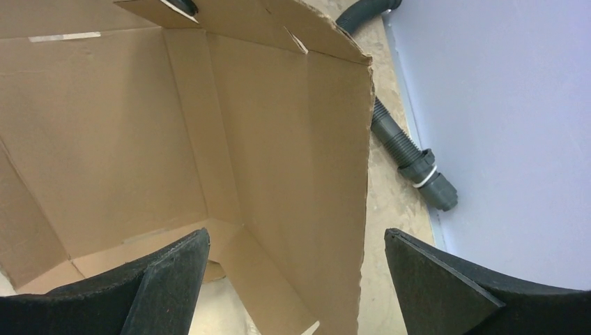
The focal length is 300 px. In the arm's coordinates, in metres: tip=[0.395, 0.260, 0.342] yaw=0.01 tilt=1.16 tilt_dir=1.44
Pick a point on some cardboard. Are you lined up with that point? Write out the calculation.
Cardboard: pixel (185, 123)
Going straight down, the gripper lands at: (237, 255)
Error right in the image ~ -0.078 m
Error up in the image ~ 0.159 m
Image right, in the arm's axes = (cos(yaw), sin(yaw)) = (cos(0.01), sin(0.01)) = (1.000, 0.010)
Image up, in the arm's axes = (-sin(yaw), cos(yaw)) = (-0.010, 1.000)
Move = error right * image right + error up * image up = -0.078 * (1.000, 0.010) + 0.159 * (-0.010, 1.000) = (-0.080, 0.158) m
Target = tip + move = (0.395, 0.260) + (-0.080, 0.158) = (0.315, 0.418) m
Distance to move = sqrt((-0.080)**2 + 0.158**2) = 0.177 m
Lined up (within 0.02 m)? 0.177 >= 0.02, so no
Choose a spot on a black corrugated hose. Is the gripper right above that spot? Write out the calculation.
Black corrugated hose: pixel (415, 160)
Going straight down, the gripper lands at: (237, 255)
Error right in the image ~ 0.303 m
Error up in the image ~ 0.166 m
Image right, in the arm's axes = (cos(yaw), sin(yaw)) = (cos(0.01), sin(0.01)) = (1.000, 0.010)
Image up, in the arm's axes = (-sin(yaw), cos(yaw)) = (-0.010, 1.000)
Move = error right * image right + error up * image up = 0.303 * (1.000, 0.010) + 0.166 * (-0.010, 1.000) = (0.301, 0.169) m
Target = tip + move = (0.395, 0.260) + (0.301, 0.169) = (0.696, 0.429) m
Distance to move = sqrt(0.301**2 + 0.169**2) = 0.345 m
Lined up (within 0.02 m)? 0.345 >= 0.02, so no
